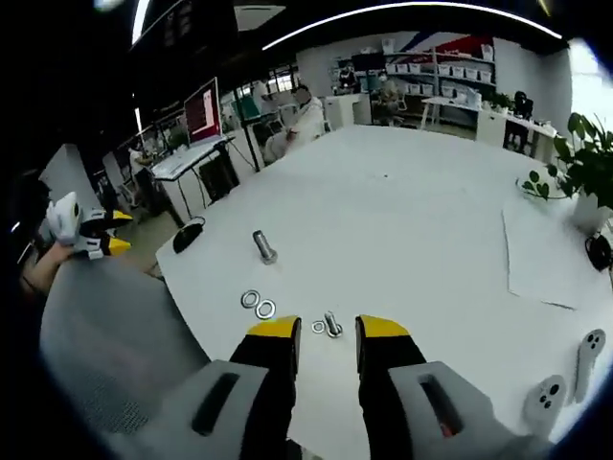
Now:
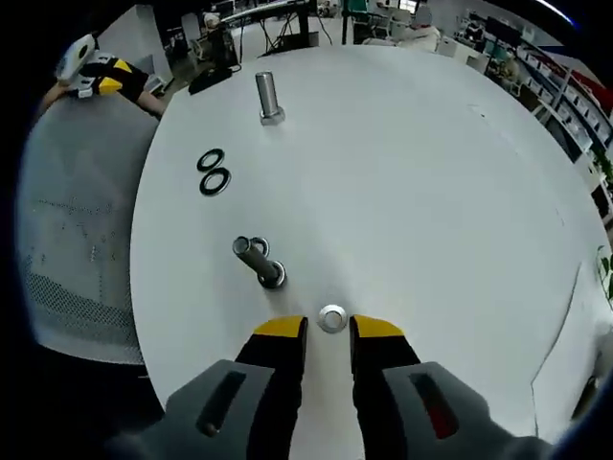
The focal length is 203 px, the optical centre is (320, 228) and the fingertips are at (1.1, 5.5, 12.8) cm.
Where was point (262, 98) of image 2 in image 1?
[261, 249]
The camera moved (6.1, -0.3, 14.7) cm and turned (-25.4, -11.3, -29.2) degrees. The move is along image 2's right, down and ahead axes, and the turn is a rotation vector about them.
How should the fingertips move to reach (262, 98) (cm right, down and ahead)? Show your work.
In image 1: (261, 249)
Lens distortion: too large to triangulate
Depth ≈ 19.1 cm
Right of the camera ≈ -6.7 cm
Down from the camera ≈ -14.9 cm
From the fingertips = (right, down, depth) − fingertips = (-6.7, -14.9, 19.1) − (1.1, 5.5, 12.8) = (-7.8, -20.4, 6.3) cm
If I closed now, would that point be between the fingertips? no
